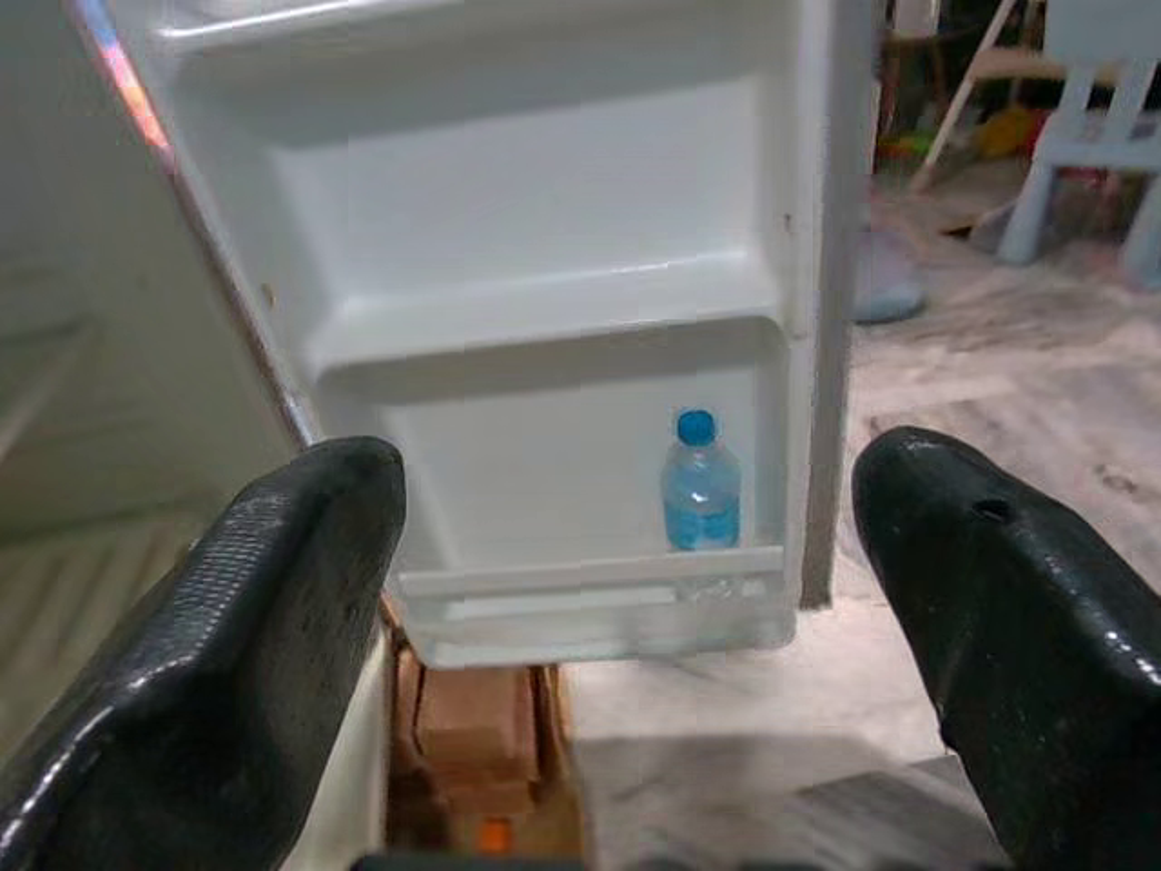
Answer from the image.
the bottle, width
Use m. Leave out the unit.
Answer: 0.061
